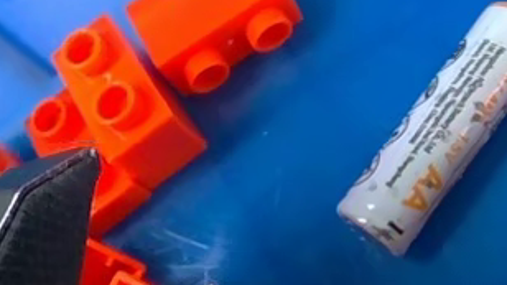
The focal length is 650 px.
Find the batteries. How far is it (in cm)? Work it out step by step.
Location: (448, 126)
Endpoints: (418, 101), (481, 147)
Apparent size = √((481 − 418)² + (147 − 101)²) = 78 px
Actual size ≈ 1.5 cm
Distance = focal length × actual size / apparent size = 650 × 1.5 / 78 = 12.5 cm
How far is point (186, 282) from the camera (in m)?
0.145
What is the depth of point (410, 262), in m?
0.131
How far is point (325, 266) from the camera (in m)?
0.137
